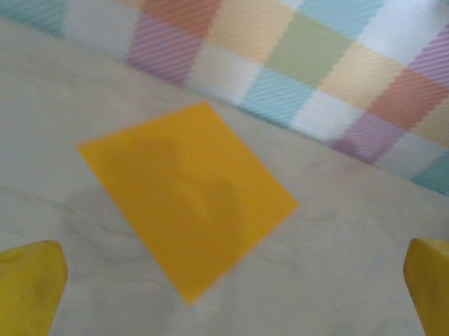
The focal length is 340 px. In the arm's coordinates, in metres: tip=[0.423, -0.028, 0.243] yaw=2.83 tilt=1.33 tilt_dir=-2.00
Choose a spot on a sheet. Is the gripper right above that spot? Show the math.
Sheet: pixel (186, 198)
Where the gripper would land: below the image
Gap right in the image ≈ 0.046 m
Gap up in the image ≈ 0.181 m
Image right, in the arm's axes = (cos(yaw), sin(yaw)) = (cos(2.83), sin(2.83)) = (-0.952, 0.307)
Image up, in the arm's axes = (-sin(yaw), cos(yaw)) = (-0.307, -0.952)
Move = gap right × image right + gap up × image up = 0.046 × (-0.952, 0.307) + 0.181 × (-0.307, -0.952) = (-0.099, -0.158) m
New position = tip + move = (0.423, -0.028) + (-0.099, -0.158) = (0.324, -0.186) m
Length of the move = √((-0.099)² + (-0.158)²) = 0.186 m
Lined up (within 0.02 m)? 0.186 ≥ 0.02, so no
